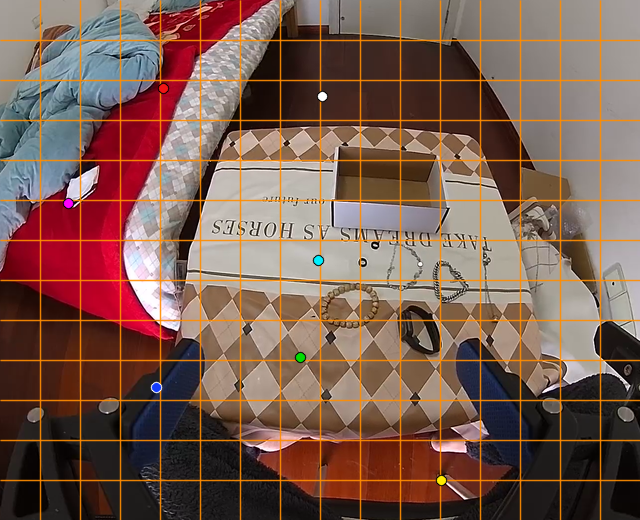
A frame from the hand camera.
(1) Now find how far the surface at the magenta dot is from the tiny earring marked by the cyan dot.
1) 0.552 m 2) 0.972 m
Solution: 1
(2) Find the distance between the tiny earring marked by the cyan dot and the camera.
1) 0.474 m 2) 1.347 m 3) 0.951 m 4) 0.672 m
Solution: 1
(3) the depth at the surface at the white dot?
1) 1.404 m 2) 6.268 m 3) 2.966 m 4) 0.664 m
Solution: 1
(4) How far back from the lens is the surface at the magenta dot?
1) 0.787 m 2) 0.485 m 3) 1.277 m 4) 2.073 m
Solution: 2
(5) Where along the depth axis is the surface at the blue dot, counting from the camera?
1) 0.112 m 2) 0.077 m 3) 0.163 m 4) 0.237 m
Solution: 2
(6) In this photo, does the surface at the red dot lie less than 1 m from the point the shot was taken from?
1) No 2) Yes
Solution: 2
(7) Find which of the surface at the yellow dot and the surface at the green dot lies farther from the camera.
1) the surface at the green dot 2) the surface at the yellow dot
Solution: 2
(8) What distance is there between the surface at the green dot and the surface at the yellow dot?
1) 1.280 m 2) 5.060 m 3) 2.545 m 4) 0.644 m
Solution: 4
